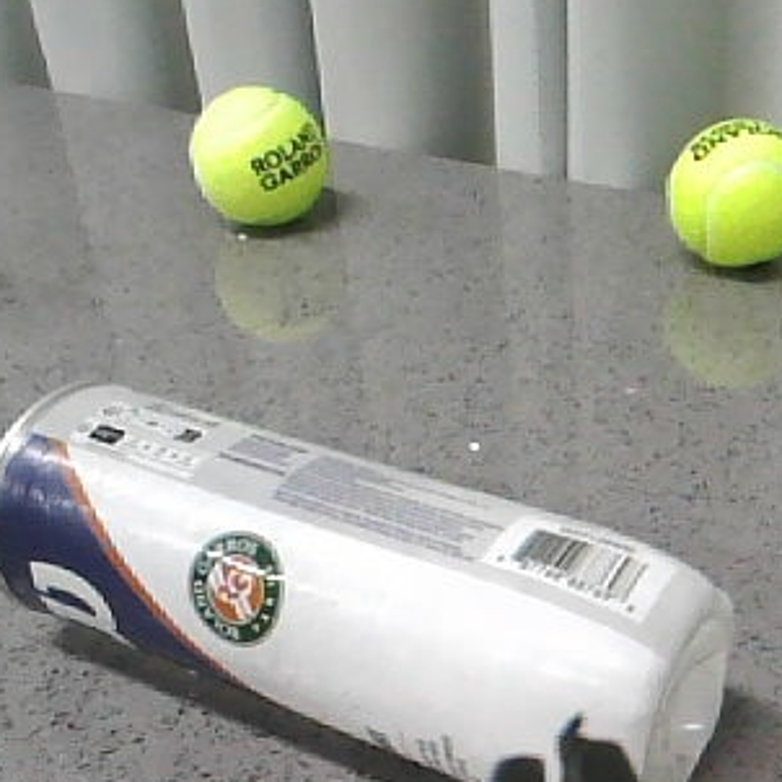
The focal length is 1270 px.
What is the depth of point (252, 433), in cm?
36.0
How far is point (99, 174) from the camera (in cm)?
74.0
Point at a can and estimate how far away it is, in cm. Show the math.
Pixel: (438, 622)
Endpoints: (310, 717), (395, 467)
Size in pixels = √((395 - 310)² + (717 - 467)²) = 264 px
Real size ≈ 7.0 cm
Distance from the camera = focal length × real size / size in pixels = 1270 × 7.0 / 264 = 33.7 cm
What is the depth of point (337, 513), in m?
0.327
